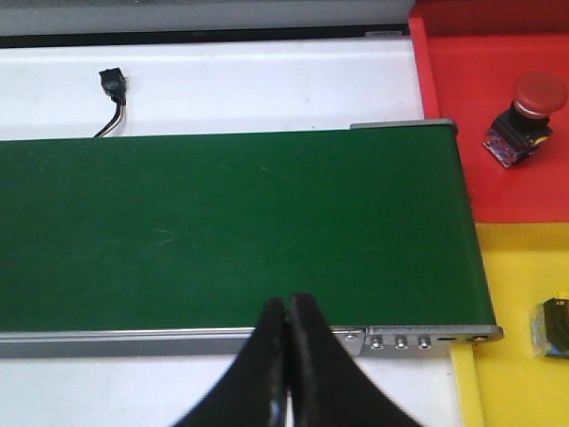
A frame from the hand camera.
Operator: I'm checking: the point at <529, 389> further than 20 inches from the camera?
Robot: No
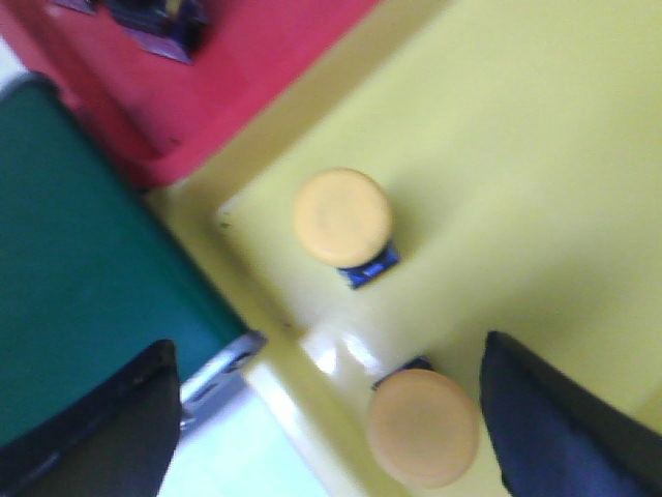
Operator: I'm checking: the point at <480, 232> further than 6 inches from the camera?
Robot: Yes
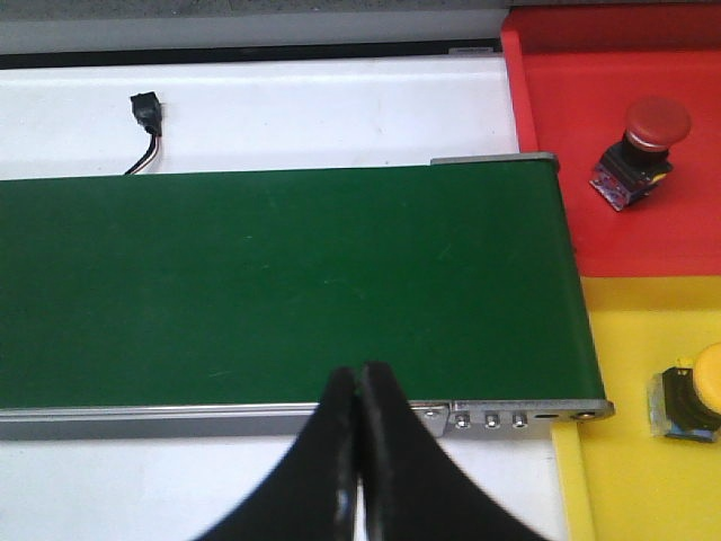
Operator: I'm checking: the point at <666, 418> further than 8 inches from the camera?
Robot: Yes
